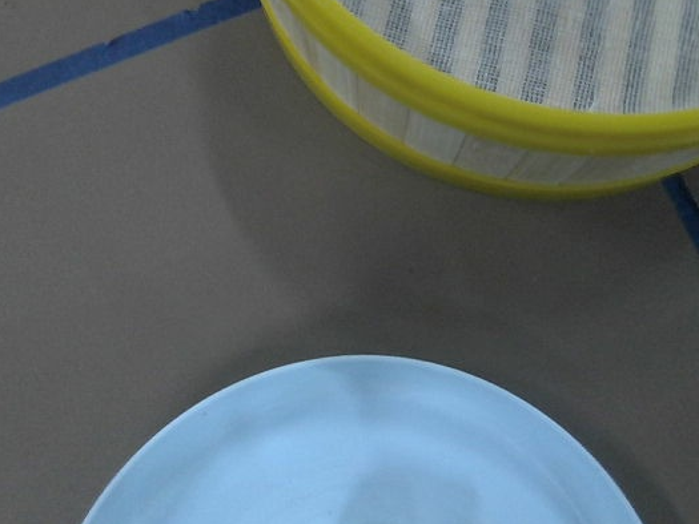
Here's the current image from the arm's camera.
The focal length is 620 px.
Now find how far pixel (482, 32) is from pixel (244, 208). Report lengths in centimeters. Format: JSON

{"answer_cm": 10.0}

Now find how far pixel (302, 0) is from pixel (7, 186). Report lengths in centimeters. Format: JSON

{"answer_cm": 13.2}

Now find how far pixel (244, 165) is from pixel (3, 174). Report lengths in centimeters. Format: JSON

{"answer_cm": 8.6}

